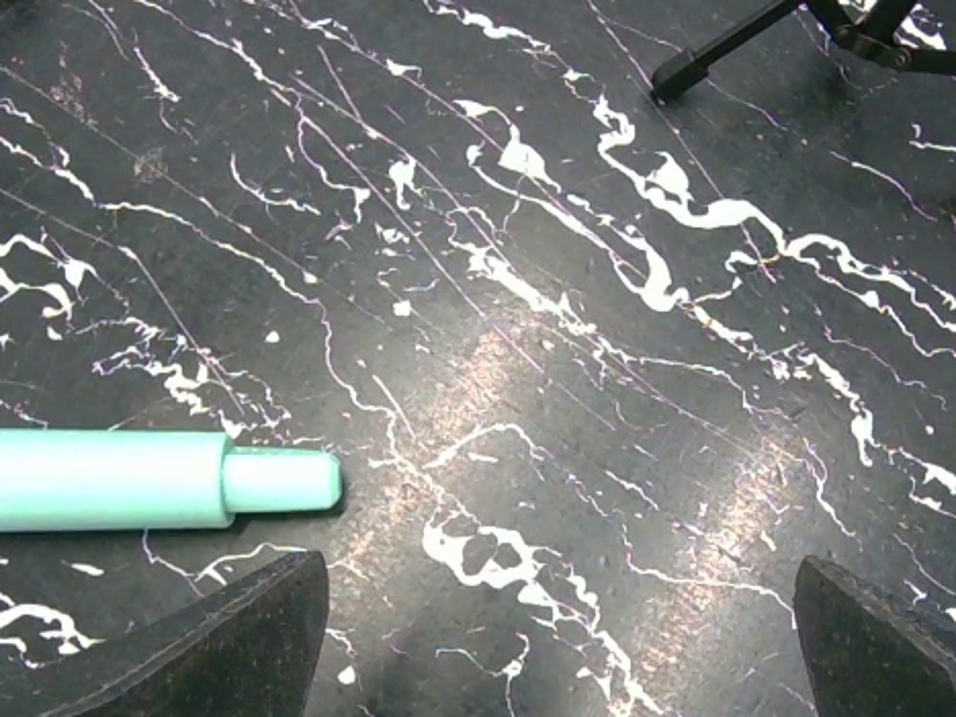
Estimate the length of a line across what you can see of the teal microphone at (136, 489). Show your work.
Actual size ≈ 3.2 cm
Edges: (136, 431), (136, 529)
Size in pixels = 529 − 431 = 98 px
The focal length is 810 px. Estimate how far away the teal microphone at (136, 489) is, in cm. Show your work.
Depth = focal length × actual size / size in pixels = 810 × 3.2 / 98 = 26.4 cm
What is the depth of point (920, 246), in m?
0.345
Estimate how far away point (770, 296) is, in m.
0.330
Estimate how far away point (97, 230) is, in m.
0.293
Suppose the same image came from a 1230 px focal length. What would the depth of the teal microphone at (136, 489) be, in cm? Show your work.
Depth = focal length × actual size / size in pixels = 1230 × 3.2 / 98 = 40.2 cm
